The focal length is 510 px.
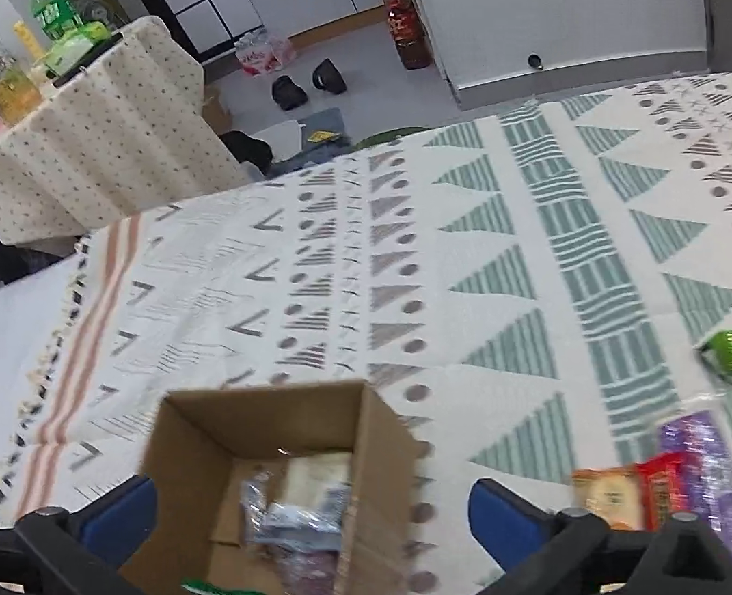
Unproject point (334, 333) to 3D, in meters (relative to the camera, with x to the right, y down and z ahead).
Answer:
(-0.029, 0.032, 0.468)

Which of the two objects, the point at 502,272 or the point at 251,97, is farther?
the point at 251,97

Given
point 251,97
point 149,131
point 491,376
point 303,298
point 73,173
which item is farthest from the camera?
point 251,97

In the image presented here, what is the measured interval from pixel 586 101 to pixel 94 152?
0.771m

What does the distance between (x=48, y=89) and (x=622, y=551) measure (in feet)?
3.296

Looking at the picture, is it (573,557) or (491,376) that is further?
(491,376)

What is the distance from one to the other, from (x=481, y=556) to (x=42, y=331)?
0.702 meters

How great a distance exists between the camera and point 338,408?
300mm

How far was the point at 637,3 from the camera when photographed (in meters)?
1.244

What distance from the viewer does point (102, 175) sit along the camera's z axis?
0.816 meters

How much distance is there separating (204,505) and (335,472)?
0.350 ft

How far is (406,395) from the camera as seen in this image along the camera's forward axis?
382 mm

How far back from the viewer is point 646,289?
37.1 cm

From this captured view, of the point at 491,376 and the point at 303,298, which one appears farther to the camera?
the point at 303,298

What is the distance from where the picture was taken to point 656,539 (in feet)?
0.238

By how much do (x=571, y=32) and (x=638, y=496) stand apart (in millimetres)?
1549

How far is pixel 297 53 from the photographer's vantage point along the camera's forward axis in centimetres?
246.7

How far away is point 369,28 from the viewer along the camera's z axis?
94.33 inches

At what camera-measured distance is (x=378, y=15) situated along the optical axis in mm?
2399

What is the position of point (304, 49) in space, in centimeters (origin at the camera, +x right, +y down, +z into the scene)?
(-29.3, -133.3, 248.5)

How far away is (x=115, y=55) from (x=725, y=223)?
91.9 cm

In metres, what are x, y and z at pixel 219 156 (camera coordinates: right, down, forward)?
(-0.283, -0.287, 0.961)

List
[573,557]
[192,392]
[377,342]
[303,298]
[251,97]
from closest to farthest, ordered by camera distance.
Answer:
[573,557] < [192,392] < [377,342] < [303,298] < [251,97]
